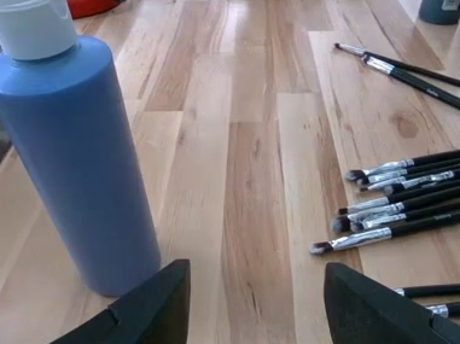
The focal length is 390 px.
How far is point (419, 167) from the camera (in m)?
0.29
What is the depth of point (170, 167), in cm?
31.4
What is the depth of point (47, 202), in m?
0.18
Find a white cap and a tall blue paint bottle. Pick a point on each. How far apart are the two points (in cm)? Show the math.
White cap: pixel (31, 21), depth ≈ 13.0 cm
Tall blue paint bottle: pixel (50, 82), depth ≈ 13.8 cm
Difference across the image ≈ 1.8 cm
Depth difference = 13.8 − 13.0 = 0.8 cm
Straight-line distance = √(difference across the image² + depth difference²) = √(1.8² + 0.8²) = 2.0 cm
